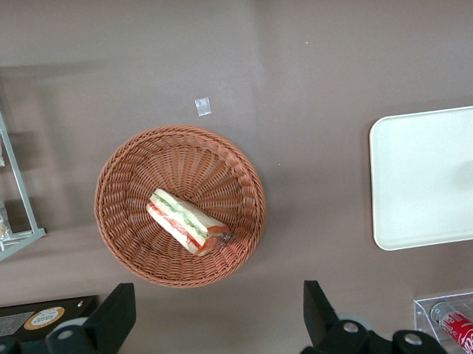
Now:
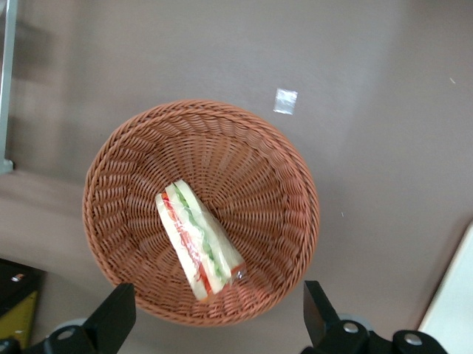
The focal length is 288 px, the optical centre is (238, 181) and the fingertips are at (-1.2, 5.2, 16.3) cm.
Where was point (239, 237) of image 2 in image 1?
[215, 210]
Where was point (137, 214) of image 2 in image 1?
[140, 226]
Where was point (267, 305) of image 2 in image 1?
[252, 246]
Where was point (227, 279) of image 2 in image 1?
[206, 234]
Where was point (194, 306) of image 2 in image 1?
[205, 270]
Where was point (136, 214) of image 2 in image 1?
[140, 226]
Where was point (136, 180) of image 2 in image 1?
[129, 203]
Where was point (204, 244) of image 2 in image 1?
[185, 220]
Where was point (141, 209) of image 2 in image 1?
[141, 221]
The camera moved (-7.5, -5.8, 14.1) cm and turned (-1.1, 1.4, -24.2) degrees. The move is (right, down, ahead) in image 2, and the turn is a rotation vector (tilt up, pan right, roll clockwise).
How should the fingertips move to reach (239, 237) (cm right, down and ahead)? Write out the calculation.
Match in image 1: (215, 210)
Lens distortion: small
Without the rotation = (215, 210) rotated by (1.1, -1.4, 24.2) degrees = (199, 191)
Parallax in y = 191 - 237 = -46 px
Pixels from centre = 191 - 181 = 10 px
Depth = (focal length × move down - pixels from centre × move ahead) / parallax = (288 × (-5.8) - 10 × 14.1) / (-46) = (-1670.4 - 141) / (-46) = -1811.4 / (-46) = 39.4 cm
Right of the camera = (x - centre x) × depth / focal length = (239 - 238) × 39.4 / 288 = 0.1 cm
Down from the camera = (y - centre y) × depth / focal length = (237 - 181) × 39.4 / 288 = 7.7 cm
From the fingertips = (right, down, depth) - fingertips = (0.1, 7.7, 39.4) - (-1.2, 5.2, 16.3) = (1.3, 2.5, 23.1) cm
Would closing now pinch that exact spot? no
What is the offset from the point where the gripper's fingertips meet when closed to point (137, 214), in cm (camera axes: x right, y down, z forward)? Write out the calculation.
Match in image 1: (140, 226)
Lens distortion: small
Without the rotation = (140, 226) rotated by (1.1, -1.4, 24.2) degrees = (124, 175)
Parallax in y = 175 - 214 = -39 px
Pixels from centre = 175 - 181 = -6 px
Depth = (focal length × move down - pixels from centre × move ahead) / parallax = (288 × (-5.8) - (-6) × 14.1) / (-39) = (-1670.4 - (-84.6)) / (-39) = -1585.8 / (-39) = 40.7 cm
Right of the camera ≈ -14.5 cm
Down from the camera ≈ 4.8 cm
From the fingertips = (right, down, depth) - fingertips = (-14.5, 4.8, 40.7) - (-1.2, 5.2, 16.3) = (-13.3, -0.4, 24.4) cm
Would closing now pinch that exact spot? no
